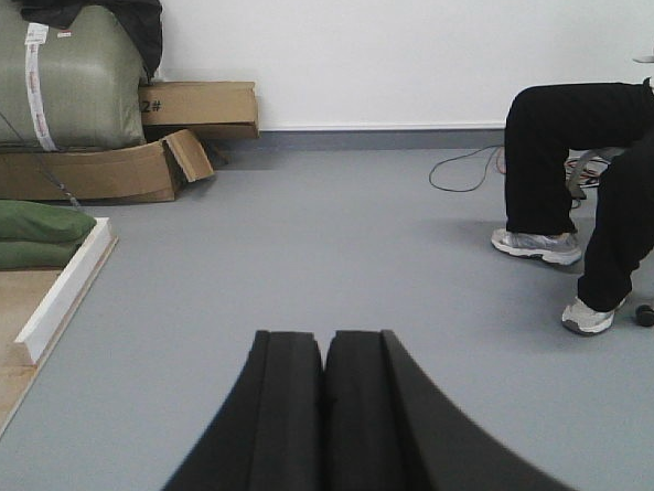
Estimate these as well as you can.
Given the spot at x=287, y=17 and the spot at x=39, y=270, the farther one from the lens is the spot at x=287, y=17.
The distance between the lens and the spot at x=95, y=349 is 1.47m.
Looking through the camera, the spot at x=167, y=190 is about 2.21m away.
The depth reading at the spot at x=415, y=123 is 2.64m.
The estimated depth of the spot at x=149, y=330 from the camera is 1.53m.
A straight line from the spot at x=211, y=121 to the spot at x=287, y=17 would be 0.57m long.
